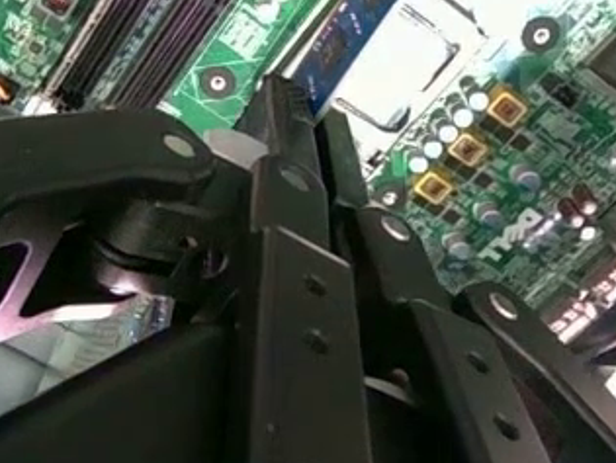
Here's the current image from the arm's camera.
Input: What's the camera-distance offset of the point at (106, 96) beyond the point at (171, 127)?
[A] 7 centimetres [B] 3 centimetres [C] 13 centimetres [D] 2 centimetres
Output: C
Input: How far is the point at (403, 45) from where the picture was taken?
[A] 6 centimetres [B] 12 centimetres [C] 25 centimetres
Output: C
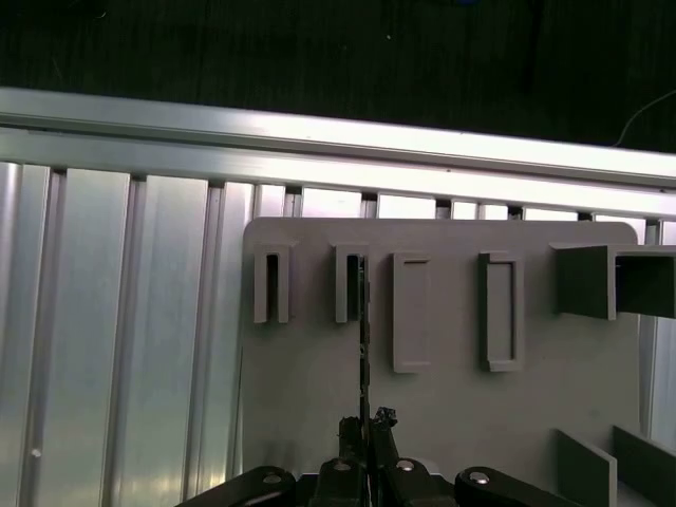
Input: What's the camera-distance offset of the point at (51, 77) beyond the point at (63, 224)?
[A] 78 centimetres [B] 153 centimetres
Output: A
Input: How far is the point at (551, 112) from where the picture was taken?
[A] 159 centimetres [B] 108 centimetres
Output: B
